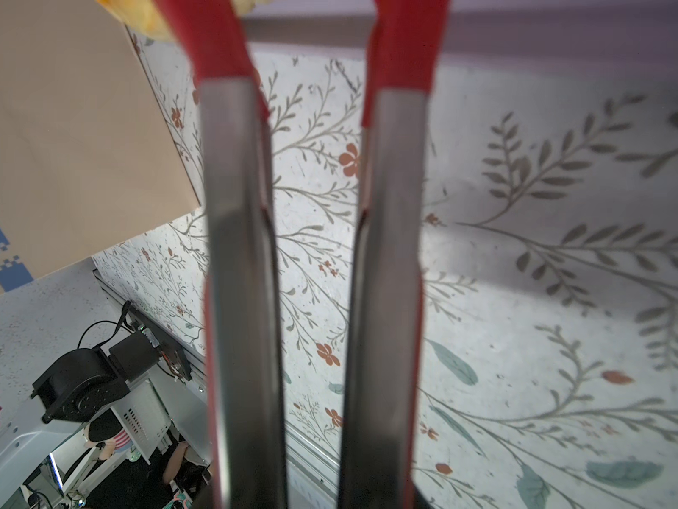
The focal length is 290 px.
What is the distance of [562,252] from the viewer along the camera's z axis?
0.094m

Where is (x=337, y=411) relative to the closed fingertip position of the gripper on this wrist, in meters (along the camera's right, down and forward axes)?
(0.008, 0.061, 0.121)

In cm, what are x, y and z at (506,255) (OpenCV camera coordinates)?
(5.6, 0.0, 10.3)

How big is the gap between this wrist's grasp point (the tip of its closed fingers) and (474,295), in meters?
0.073

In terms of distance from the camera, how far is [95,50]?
149mm

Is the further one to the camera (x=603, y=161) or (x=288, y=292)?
(x=288, y=292)

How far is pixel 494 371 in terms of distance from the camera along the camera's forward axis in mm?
125

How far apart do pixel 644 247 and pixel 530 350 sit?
0.047 m

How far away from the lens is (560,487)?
0.434 feet

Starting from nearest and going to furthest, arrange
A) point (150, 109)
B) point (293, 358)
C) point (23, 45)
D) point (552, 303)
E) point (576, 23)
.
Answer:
point (576, 23)
point (552, 303)
point (23, 45)
point (150, 109)
point (293, 358)

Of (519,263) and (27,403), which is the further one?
(27,403)

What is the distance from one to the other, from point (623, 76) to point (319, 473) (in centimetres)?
33.8

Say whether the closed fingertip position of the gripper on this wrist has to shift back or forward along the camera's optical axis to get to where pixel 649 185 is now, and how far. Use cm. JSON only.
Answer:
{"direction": "back", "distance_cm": 1.8}

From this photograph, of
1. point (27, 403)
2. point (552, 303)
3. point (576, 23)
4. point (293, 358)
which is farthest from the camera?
point (27, 403)

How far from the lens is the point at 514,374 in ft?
0.397

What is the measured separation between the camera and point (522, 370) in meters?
0.118

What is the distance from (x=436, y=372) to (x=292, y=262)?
0.305ft

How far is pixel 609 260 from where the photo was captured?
0.290 feet

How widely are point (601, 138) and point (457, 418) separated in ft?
0.410

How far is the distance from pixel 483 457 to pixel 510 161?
5.32 inches

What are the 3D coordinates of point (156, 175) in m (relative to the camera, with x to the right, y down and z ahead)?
(-0.121, -0.049, 0.176)

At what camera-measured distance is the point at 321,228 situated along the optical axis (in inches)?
5.72

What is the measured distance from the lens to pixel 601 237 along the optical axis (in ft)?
0.286

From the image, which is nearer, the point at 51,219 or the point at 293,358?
the point at 51,219

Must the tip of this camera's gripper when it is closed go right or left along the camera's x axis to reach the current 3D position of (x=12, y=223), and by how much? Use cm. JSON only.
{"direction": "left", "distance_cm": 15.2}

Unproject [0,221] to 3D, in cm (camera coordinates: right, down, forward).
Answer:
(-16.5, -1.5, 12.2)

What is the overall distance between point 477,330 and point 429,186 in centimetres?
5.9
